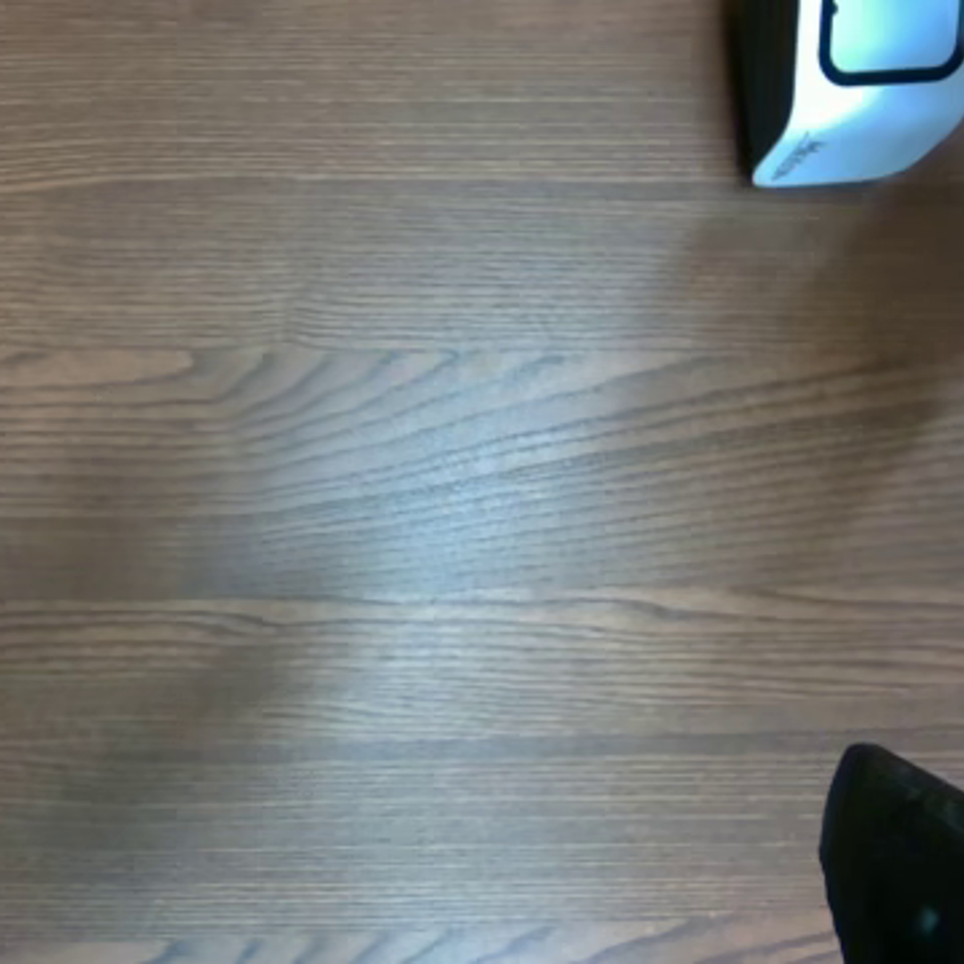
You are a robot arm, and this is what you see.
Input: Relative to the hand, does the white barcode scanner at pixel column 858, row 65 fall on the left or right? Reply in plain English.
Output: In the photo, the white barcode scanner at pixel column 858, row 65 is found to the right of the gripper.
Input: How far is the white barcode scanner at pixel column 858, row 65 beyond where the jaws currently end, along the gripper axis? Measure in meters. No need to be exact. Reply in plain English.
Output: Only counting the approach direction, the white barcode scanner at pixel column 858, row 65 is forward of the fingertip plane by 0.37m.
